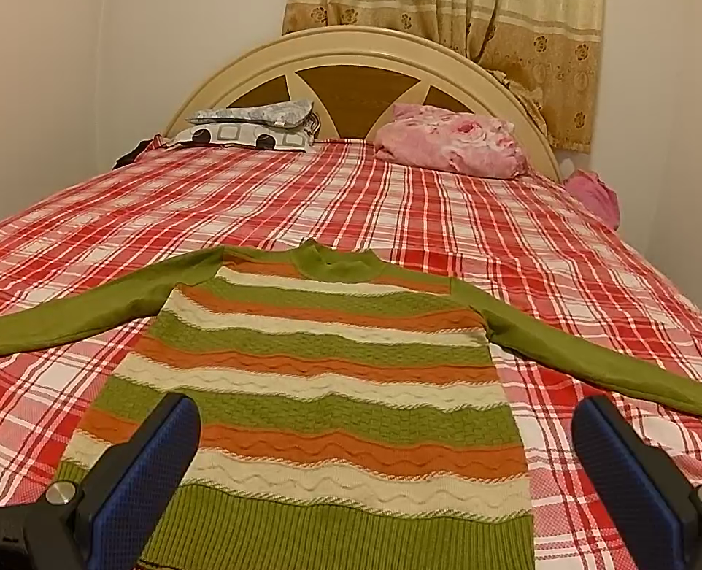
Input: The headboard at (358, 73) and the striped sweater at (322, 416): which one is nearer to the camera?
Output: striped sweater
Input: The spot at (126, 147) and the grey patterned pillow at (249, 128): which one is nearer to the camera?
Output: grey patterned pillow at (249, 128)
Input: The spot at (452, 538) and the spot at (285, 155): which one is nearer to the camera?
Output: spot at (452, 538)
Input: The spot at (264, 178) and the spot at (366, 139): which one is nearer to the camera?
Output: spot at (264, 178)
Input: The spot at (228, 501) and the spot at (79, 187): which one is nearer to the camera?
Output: spot at (228, 501)
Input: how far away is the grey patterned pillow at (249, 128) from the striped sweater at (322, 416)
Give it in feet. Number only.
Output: 5.2
